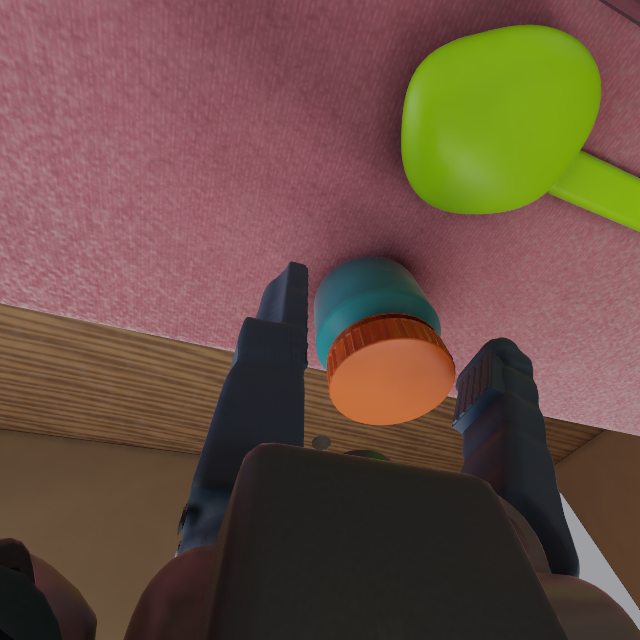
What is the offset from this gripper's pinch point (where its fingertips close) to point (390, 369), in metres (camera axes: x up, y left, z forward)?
(-0.040, -0.048, 0.008)

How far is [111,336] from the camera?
118.1cm

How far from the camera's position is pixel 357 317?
0.17 meters

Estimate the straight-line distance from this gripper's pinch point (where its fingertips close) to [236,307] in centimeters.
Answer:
10.6

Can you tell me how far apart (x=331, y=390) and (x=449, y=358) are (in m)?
0.07

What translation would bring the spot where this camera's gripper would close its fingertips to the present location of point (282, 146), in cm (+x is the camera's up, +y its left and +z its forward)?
(9.0, 1.3, 2.5)

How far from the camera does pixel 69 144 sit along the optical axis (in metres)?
0.17

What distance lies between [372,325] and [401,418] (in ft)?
0.22

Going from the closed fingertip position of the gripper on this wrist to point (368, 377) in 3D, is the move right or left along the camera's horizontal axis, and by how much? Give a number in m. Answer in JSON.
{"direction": "right", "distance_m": 0.036}

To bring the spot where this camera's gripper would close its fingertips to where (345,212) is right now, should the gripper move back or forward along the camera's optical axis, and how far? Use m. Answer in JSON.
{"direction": "forward", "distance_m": 0.049}

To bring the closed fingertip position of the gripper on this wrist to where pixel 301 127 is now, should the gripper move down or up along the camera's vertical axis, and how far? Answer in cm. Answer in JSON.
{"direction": "up", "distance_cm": 9.8}

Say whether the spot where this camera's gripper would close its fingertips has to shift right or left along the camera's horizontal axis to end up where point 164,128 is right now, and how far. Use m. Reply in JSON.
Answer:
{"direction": "left", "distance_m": 0.079}

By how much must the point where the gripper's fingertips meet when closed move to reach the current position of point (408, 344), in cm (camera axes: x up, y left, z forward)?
(-2.6, -5.4, -0.2)

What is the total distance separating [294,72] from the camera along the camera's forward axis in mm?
156

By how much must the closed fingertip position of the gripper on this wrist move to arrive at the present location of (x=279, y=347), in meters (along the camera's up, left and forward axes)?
(-0.021, 0.002, -0.065)

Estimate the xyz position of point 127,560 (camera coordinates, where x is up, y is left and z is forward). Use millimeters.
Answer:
(-1015, 812, 1243)

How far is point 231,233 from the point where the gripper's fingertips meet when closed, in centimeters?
8.8

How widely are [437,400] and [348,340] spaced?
67mm

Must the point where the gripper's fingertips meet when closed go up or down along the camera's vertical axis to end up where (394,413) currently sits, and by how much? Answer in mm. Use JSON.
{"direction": "down", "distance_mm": 71}

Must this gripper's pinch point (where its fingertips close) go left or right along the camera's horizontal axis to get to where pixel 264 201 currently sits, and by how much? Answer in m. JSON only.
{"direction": "left", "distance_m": 0.027}
